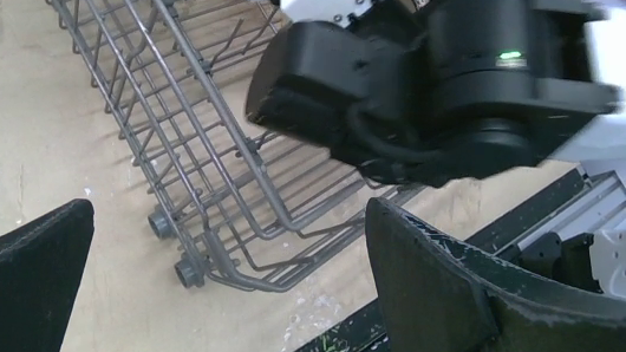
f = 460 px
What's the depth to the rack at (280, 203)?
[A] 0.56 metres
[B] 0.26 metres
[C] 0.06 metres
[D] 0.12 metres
[B] 0.26 metres
